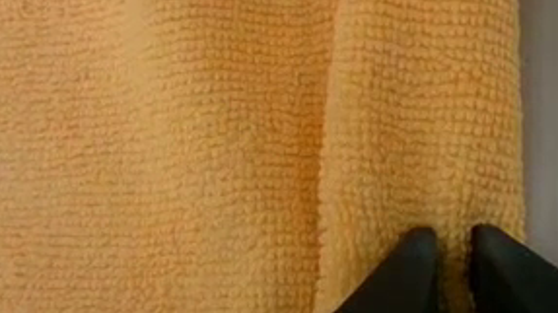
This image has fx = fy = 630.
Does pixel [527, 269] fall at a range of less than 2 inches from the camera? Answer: no
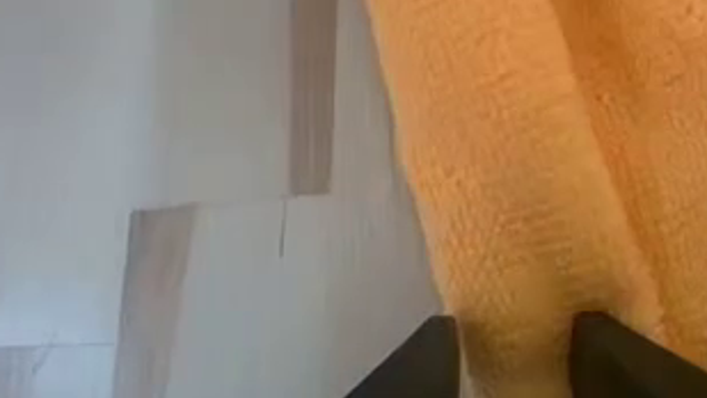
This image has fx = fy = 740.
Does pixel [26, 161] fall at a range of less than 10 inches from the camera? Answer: yes
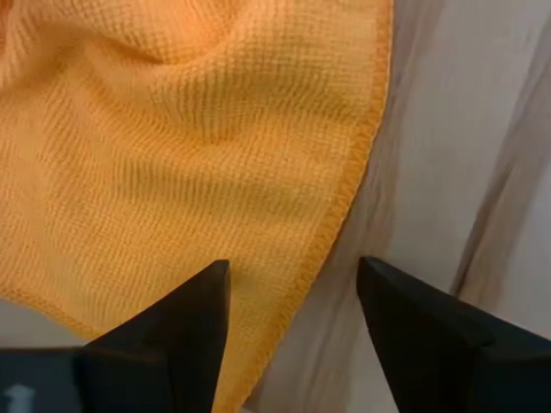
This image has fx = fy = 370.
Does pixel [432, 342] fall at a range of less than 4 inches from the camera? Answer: yes
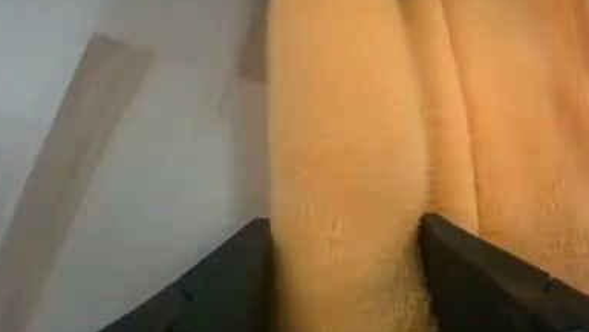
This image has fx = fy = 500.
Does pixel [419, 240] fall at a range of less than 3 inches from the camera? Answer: no
